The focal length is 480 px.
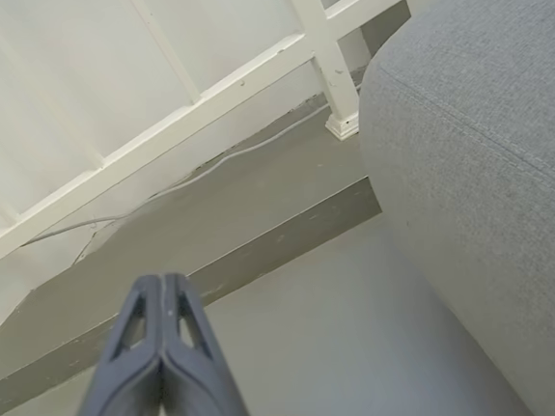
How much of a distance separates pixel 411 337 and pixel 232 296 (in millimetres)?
278

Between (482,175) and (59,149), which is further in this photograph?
(59,149)

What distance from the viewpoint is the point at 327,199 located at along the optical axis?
73.2 centimetres

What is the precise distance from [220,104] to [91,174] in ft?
0.775

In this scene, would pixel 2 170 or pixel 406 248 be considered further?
pixel 2 170

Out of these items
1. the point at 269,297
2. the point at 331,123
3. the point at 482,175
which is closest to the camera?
the point at 482,175

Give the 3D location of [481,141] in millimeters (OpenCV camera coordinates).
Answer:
(115, -37, 320)

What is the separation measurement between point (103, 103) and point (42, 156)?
17.5 centimetres

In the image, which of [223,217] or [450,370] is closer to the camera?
[450,370]

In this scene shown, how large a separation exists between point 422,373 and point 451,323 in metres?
0.067

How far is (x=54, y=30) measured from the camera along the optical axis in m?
0.834

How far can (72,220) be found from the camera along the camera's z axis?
972 millimetres

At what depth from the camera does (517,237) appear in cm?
28.8

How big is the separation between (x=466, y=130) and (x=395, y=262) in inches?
14.73

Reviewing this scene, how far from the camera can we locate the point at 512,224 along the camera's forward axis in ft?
0.959

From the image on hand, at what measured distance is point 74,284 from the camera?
2.852ft

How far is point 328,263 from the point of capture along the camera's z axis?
2.400ft

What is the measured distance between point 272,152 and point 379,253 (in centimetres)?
29.0

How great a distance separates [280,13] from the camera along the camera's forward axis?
948 millimetres

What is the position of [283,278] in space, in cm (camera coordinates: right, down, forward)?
(0.8, 10.9, 74.5)

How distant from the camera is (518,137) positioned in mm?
298

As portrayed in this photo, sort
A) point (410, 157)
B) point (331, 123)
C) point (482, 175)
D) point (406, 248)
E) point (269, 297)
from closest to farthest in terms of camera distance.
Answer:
point (482, 175), point (410, 157), point (406, 248), point (269, 297), point (331, 123)

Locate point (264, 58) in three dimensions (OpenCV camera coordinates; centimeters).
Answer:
(-2.1, -22.3, 75.1)
